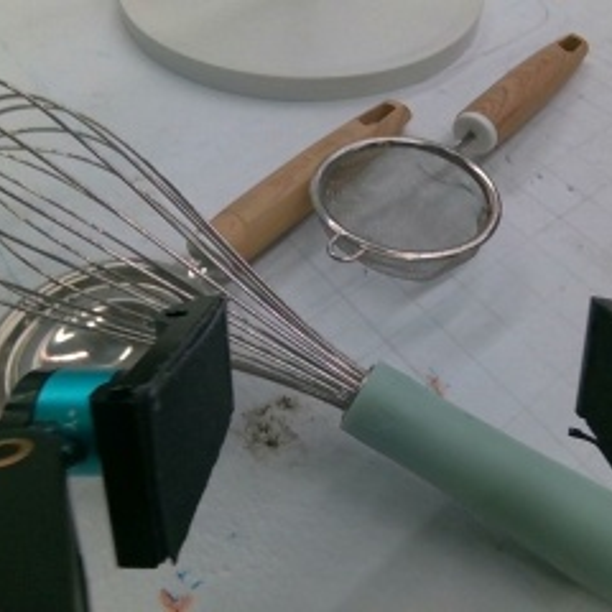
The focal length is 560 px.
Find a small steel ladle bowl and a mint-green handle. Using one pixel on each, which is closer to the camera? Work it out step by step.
Small steel ladle bowl: at (52, 345), depth ≈ 17.7 cm
Mint-green handle: at (524, 490), depth ≈ 14.4 cm
Comparison: 14.4 < 17.7
Closer: mint-green handle
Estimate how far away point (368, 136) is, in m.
0.233
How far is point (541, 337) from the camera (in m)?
0.200
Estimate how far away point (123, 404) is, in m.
0.067
